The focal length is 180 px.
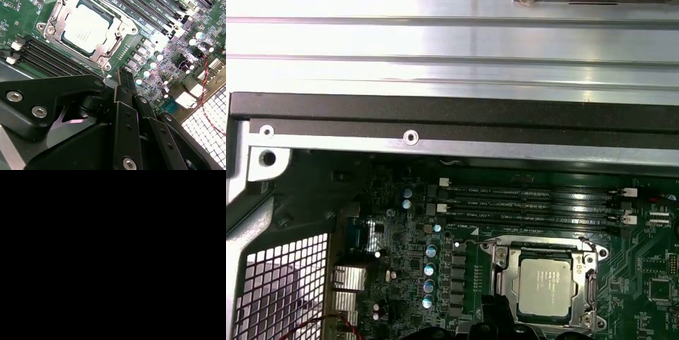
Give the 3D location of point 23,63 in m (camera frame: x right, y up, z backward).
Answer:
(-0.114, 0.027, -0.222)

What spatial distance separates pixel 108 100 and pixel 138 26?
0.123 metres

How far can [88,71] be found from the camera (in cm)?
23.1

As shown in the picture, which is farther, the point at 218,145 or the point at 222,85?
the point at 222,85

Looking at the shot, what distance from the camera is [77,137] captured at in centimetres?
7.5

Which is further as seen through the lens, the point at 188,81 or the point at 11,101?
the point at 188,81

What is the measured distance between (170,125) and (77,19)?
5.80 inches

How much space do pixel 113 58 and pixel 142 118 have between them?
5.05 inches

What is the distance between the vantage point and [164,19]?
20.2 centimetres

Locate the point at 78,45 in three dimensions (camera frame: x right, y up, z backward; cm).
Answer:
(-4.1, 4.7, -20.9)

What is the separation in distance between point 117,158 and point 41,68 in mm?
193

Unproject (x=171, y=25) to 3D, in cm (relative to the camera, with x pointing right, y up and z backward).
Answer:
(6.6, 6.6, -20.1)

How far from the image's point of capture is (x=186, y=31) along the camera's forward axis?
0.210 meters

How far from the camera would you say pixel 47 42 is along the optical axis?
0.703 feet

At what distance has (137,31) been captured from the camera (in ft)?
0.686

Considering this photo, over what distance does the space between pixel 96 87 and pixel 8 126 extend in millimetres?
56

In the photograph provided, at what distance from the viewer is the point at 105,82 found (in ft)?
0.438

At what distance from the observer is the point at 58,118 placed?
0.315 feet

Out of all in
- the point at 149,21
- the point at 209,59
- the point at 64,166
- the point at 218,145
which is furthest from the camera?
the point at 209,59

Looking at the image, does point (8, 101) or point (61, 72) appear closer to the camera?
point (8, 101)

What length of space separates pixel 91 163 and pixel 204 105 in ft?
0.629

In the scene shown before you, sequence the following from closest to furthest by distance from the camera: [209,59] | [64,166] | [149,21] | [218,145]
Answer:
1. [64,166]
2. [218,145]
3. [149,21]
4. [209,59]

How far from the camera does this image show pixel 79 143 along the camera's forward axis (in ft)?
0.238
